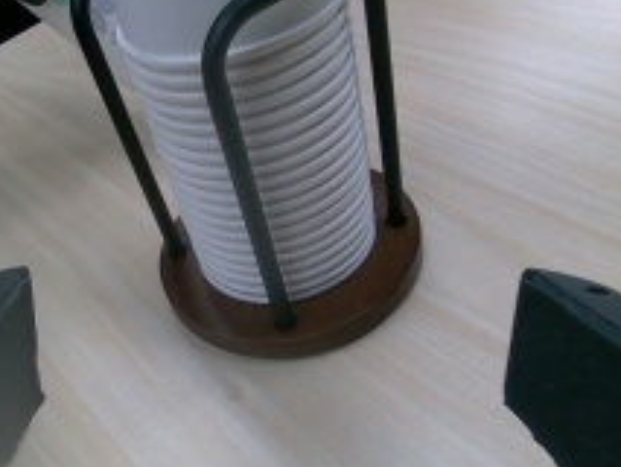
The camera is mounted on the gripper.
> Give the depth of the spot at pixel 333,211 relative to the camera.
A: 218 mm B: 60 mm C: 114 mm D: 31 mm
A
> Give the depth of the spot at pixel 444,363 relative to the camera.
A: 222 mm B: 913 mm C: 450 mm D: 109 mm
A
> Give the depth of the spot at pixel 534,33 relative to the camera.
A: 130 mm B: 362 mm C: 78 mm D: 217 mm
B
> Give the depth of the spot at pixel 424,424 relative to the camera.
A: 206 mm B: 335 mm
A
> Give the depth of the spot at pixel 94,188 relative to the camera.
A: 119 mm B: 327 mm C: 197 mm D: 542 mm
B
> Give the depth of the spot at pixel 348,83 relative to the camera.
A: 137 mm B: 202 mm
B
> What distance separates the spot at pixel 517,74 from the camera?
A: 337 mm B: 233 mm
A
